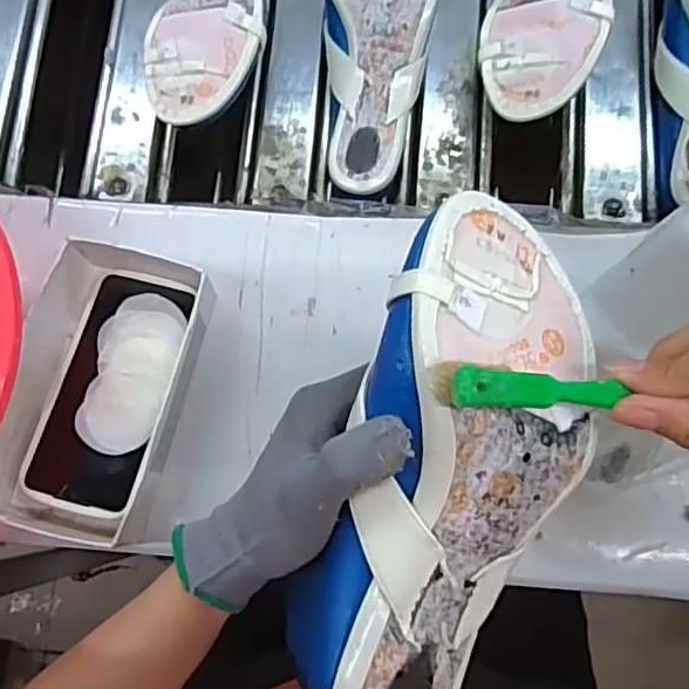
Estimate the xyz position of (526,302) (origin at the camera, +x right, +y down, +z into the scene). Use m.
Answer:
(0.073, -0.017, 0.274)

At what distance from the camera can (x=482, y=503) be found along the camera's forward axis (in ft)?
0.851

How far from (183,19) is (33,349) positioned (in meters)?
0.280

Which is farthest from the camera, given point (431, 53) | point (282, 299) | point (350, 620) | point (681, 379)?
point (431, 53)

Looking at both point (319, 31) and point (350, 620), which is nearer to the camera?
point (350, 620)

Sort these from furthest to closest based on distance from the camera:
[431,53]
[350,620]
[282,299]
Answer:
[431,53] → [282,299] → [350,620]

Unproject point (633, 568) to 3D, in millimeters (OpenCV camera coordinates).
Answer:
(192, 151, 456)

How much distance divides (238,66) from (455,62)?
0.611ft

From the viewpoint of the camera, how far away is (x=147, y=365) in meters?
0.446

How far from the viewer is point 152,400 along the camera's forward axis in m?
0.442

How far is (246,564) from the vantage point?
0.294 metres

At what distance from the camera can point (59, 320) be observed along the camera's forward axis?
1.517ft

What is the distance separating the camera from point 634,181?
542mm

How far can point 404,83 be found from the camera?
0.530m

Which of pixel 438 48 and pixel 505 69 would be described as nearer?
pixel 505 69

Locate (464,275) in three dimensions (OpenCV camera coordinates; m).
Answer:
(0.046, -0.026, 0.262)

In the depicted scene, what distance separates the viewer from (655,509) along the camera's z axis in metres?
0.459

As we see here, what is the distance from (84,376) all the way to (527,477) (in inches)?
12.22

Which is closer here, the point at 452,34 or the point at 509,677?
the point at 509,677

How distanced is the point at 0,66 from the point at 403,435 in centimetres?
53.3

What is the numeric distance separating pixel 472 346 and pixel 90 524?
1.054 ft

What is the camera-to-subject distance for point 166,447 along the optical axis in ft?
1.512

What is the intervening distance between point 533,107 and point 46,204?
0.375 metres
